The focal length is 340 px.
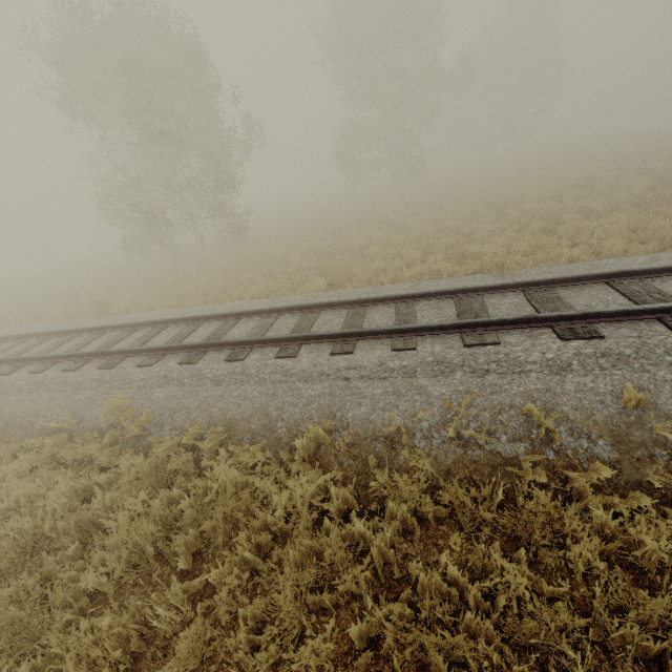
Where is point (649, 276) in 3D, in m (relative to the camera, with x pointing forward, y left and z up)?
(6.12, -5.71, 1.08)

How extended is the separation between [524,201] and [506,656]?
56.0 ft

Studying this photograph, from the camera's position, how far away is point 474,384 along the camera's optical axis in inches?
189

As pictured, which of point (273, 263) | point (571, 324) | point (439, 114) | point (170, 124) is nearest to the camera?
point (571, 324)

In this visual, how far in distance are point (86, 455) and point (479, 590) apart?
19.0ft

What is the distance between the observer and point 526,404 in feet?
13.1

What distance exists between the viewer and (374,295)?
8156 millimetres

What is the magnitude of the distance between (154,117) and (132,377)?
49.4 ft

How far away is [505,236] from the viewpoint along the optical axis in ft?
38.4

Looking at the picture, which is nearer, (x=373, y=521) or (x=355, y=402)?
(x=373, y=521)

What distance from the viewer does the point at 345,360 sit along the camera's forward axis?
5.78 m

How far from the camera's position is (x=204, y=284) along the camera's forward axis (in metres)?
13.4

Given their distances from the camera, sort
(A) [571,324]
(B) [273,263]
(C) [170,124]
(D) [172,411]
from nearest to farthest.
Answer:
1. (A) [571,324]
2. (D) [172,411]
3. (B) [273,263]
4. (C) [170,124]

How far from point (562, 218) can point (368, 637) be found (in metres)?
13.7

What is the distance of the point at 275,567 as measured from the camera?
3.64 m

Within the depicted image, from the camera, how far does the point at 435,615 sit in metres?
2.94

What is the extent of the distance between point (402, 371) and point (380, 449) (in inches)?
55.1

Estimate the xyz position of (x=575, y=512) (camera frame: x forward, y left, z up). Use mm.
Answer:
(3338, -2383, -1758)

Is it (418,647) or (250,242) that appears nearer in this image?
(418,647)

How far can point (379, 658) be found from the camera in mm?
2822

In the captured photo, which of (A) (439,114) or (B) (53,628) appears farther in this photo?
(A) (439,114)

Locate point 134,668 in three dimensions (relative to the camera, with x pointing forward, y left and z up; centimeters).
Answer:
(310, 185, -306)
